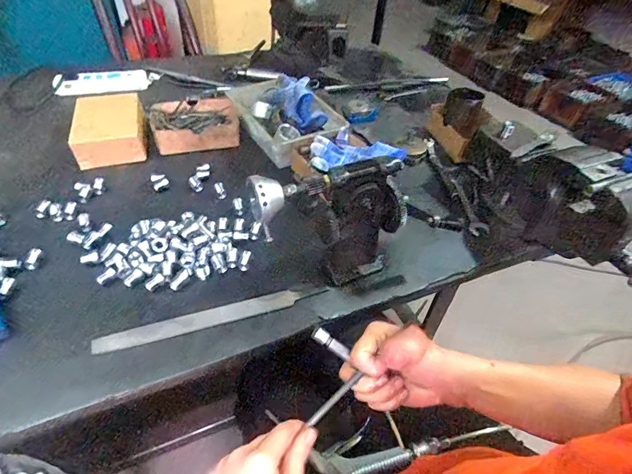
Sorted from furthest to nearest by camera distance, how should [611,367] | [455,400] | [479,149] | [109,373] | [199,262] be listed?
1. [611,367]
2. [479,149]
3. [199,262]
4. [109,373]
5. [455,400]

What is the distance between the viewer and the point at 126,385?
441 mm

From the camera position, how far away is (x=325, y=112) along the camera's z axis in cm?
78.3

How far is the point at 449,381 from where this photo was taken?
34.4cm

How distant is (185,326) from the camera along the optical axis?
0.482 meters

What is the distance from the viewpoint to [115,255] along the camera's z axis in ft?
1.780

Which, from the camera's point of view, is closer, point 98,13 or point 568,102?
point 98,13

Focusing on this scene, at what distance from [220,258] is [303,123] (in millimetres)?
362

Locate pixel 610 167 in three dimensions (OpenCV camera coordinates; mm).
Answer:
(428, -101, 553)

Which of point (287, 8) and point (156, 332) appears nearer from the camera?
point (156, 332)

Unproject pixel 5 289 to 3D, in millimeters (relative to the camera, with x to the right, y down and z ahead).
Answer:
(-407, 69, 489)

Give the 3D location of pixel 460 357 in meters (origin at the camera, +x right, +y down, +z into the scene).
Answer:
(0.138, 0.114, 0.360)

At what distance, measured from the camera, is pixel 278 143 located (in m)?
0.714

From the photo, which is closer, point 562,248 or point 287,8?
point 562,248

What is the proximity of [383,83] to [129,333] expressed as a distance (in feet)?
2.960

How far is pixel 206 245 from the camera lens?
55.8 centimetres

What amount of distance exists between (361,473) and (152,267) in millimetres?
383

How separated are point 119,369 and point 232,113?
1.903ft

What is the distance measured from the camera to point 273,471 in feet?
0.972

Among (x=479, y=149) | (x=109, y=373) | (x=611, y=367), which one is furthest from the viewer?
(x=611, y=367)

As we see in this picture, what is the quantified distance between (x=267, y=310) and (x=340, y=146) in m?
0.383

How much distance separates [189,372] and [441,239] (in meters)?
0.419

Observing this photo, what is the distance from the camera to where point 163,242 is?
55.6cm
